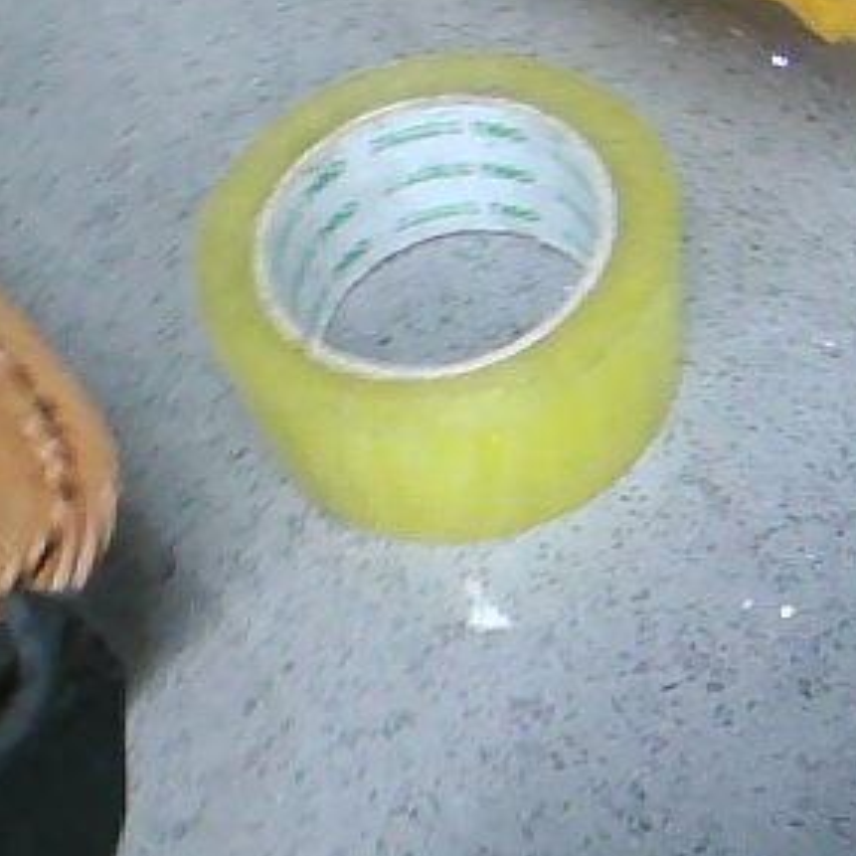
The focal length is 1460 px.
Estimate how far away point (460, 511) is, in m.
0.327
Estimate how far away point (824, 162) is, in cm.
38.9
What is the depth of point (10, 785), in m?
0.088
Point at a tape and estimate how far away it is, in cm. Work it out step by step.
Position in the image: (422, 150)
Opposite edges: (438, 58), (438, 538)
Size in pixels = 538 - 58 = 480 px
Physical size ~ 11.8 cm
Distance = focal length * physical size / size in pixels = 1460 * 11.8 / 480 = 35.9 cm
